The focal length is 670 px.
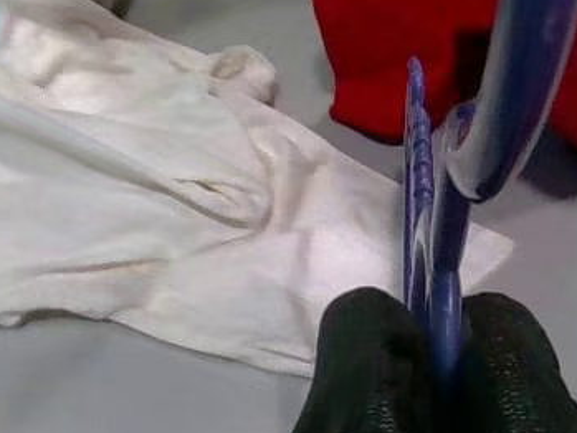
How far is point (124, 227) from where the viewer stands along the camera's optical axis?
0.270 m

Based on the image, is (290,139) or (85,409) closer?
(85,409)

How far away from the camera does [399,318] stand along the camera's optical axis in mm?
79

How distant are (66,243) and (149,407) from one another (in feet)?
0.244

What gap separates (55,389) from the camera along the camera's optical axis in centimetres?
22.7

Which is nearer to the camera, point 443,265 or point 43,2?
point 443,265

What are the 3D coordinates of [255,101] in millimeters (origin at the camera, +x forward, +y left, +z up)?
(354, 16, 58)

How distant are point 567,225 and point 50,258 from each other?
0.740ft

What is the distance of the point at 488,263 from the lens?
11.32 inches

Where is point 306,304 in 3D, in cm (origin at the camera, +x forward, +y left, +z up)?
(25.6, -0.7, -3.4)

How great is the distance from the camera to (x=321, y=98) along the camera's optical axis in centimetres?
39.8

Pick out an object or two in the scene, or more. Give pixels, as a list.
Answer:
- hanger (511, 38)

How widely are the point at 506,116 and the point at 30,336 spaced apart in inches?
8.79

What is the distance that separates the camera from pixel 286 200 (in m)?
0.304

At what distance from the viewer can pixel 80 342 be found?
0.790 feet

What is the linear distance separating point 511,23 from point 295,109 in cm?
34.2

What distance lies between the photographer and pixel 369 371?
6.9cm

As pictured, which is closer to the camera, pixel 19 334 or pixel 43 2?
pixel 19 334
